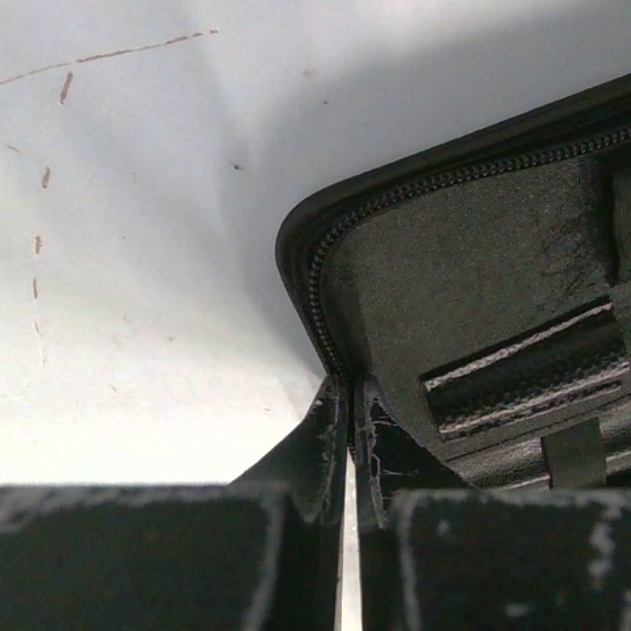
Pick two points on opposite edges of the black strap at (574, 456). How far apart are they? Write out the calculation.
True size ~ 1.7 cm
Opposite edges: (547, 462), (604, 451)
Apparent size = sqrt((604 - 547)**2 + (462 - 451)**2) = 58 px
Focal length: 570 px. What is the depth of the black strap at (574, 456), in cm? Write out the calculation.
Distance from the camera = focal length * true size / apparent size = 570 * 1.7 / 58 = 16.7 cm
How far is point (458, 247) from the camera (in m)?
0.13
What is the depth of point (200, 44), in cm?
10.9
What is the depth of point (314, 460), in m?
0.09
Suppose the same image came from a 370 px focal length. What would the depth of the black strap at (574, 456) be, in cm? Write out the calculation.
Distance from the camera = focal length * true size / apparent size = 370 * 1.7 / 58 = 10.8 cm
